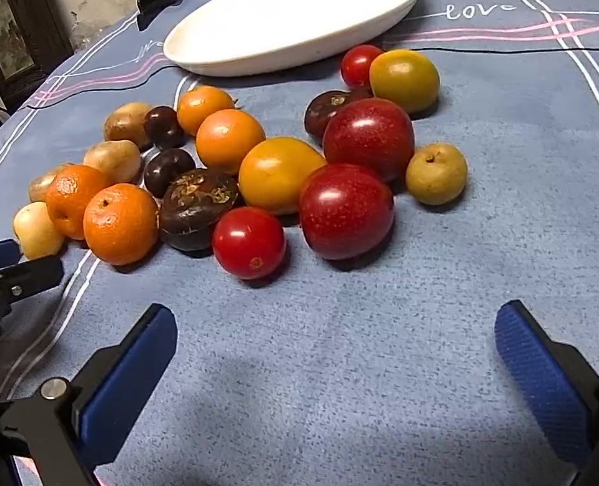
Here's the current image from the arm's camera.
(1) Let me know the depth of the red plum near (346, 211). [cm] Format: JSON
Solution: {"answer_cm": 13.6}
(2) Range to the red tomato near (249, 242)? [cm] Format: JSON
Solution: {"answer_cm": 15.0}
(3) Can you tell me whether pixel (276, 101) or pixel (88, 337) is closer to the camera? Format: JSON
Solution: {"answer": "pixel (88, 337)"}
